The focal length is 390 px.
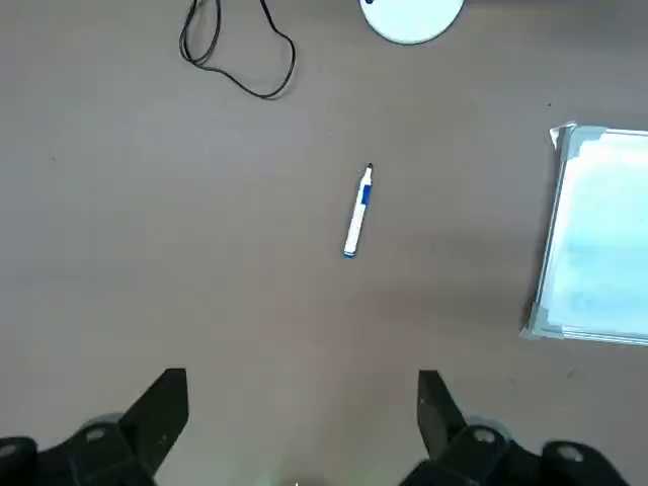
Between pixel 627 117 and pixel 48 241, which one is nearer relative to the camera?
pixel 627 117

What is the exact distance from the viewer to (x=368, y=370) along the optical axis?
23.77 inches

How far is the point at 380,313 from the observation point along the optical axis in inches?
23.20

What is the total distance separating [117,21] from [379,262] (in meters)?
0.505

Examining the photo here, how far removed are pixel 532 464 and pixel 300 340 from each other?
52.6 cm

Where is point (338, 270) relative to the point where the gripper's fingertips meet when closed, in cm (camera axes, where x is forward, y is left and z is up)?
(42.7, -2.7, 1.8)

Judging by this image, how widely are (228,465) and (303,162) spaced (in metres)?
0.506

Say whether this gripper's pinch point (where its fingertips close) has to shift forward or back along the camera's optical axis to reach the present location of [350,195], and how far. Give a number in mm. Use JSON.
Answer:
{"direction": "forward", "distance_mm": 410}

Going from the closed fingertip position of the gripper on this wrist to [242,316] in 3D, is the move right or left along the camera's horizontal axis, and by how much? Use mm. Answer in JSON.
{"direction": "left", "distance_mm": 120}

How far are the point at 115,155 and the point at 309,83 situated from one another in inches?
11.98

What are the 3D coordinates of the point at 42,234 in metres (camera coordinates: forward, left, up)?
(0.605, 0.441, 0.022)

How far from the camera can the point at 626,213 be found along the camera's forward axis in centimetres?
53.3

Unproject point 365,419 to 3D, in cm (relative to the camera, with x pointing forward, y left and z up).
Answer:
(61.7, -6.2, -27.0)

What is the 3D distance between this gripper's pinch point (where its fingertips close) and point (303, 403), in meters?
0.503

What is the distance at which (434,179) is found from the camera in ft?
1.820

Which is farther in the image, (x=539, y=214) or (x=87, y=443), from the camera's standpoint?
(x=539, y=214)

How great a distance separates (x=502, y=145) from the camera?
54.1cm

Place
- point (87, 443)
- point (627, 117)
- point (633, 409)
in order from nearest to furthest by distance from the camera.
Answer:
point (87, 443), point (627, 117), point (633, 409)

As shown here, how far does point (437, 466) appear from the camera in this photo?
0.079m

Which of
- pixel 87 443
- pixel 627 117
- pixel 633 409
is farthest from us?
pixel 633 409

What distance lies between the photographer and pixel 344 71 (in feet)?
1.770

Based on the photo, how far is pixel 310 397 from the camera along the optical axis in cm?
61.7

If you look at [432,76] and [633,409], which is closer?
[432,76]

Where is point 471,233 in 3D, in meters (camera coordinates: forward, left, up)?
(0.563, -0.209, 0.022)

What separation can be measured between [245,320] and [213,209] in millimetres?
176

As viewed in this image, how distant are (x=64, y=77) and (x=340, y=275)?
496 millimetres

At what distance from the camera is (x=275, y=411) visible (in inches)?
24.60
